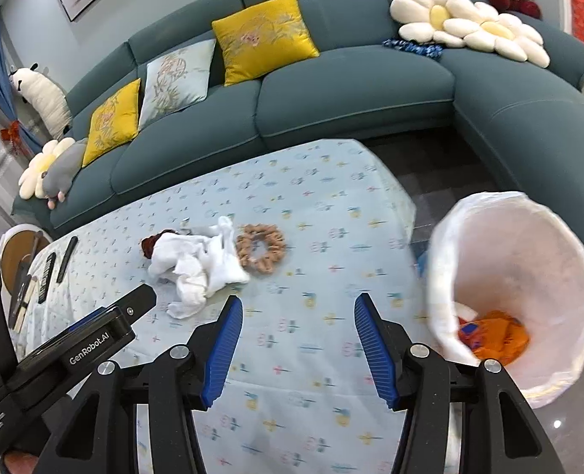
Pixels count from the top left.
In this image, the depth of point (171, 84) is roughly 93.5 cm.
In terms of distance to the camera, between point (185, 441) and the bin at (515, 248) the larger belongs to the bin at (515, 248).
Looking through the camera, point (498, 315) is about 35.2 cm away.
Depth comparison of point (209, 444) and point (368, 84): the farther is point (368, 84).
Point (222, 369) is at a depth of 8.3 cm.
